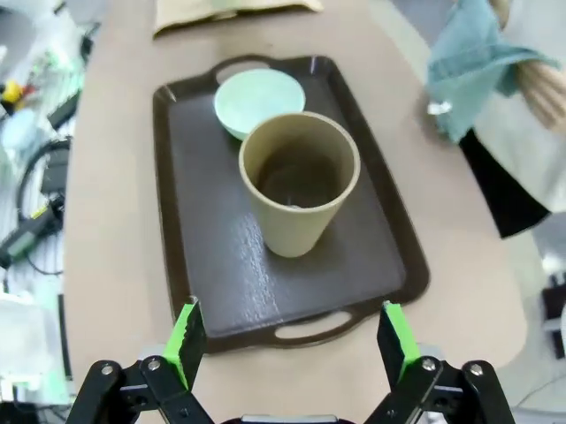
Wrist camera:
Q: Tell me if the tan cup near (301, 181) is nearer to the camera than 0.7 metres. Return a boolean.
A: True
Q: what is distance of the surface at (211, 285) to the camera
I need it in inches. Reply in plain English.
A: From the viewpoint of this photo, the surface at (211, 285) is 13.7 inches away.
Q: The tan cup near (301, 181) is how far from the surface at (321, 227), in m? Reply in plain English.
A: The distance of the surface at (321, 227) from the tan cup near (301, 181) is about 0.094 metres.
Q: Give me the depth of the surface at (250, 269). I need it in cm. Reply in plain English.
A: From the viewpoint of this photo, the surface at (250, 269) is 35.6 centimetres away.
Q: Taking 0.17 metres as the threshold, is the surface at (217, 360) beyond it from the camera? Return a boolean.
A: True
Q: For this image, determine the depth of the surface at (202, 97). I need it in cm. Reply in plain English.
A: The surface at (202, 97) is at a depth of 45.0 centimetres.
